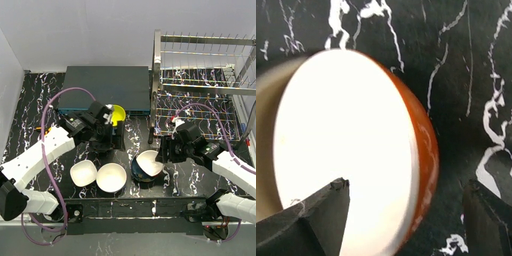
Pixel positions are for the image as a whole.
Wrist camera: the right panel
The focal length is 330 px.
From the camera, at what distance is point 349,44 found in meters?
0.251

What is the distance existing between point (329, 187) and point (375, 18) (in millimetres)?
145

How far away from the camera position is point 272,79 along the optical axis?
0.617 feet

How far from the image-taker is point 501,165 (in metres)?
0.208

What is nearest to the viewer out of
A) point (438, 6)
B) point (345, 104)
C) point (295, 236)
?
point (295, 236)

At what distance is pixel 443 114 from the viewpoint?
0.729 feet

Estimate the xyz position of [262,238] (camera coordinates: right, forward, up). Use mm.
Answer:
(-29, 80, -27)

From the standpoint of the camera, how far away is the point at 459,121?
217 mm

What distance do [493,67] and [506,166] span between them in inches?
2.54

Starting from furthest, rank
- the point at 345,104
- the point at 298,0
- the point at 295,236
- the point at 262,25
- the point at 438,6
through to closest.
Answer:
1. the point at 262,25
2. the point at 298,0
3. the point at 438,6
4. the point at 345,104
5. the point at 295,236

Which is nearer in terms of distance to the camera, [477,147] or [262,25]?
[477,147]

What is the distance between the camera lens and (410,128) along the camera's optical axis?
0.474ft

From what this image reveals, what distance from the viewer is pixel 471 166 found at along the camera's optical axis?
8.63 inches

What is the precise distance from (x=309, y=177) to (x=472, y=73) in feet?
0.386

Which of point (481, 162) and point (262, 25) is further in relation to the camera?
point (262, 25)

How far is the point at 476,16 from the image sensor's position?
19.7 centimetres

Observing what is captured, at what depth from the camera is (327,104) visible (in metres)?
0.171

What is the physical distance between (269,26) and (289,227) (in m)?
0.240

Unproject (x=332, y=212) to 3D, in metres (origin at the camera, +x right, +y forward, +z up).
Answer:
(-0.019, 0.120, -0.031)

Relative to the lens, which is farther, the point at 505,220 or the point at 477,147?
the point at 477,147

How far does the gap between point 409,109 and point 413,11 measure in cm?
9.9

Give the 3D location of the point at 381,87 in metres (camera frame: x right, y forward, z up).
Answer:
(-0.001, 0.151, 0.018)

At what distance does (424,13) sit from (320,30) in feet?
0.290
